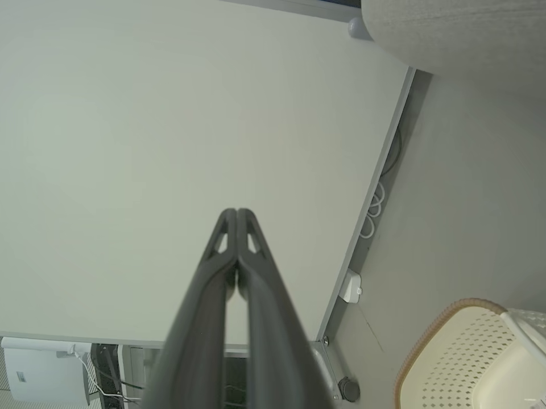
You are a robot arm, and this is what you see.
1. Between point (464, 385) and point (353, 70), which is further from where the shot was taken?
Point (353, 70), by depth.
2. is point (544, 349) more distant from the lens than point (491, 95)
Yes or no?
no
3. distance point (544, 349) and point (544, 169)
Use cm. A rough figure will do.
I'd say 29 centimeters.
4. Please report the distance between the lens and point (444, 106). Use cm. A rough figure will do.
Looks like 65 centimeters.
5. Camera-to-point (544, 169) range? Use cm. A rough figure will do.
The depth is 45 centimeters.
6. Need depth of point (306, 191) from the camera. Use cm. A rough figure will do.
73 centimeters.
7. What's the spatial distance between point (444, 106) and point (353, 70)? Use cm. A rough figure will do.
I'd say 22 centimeters.
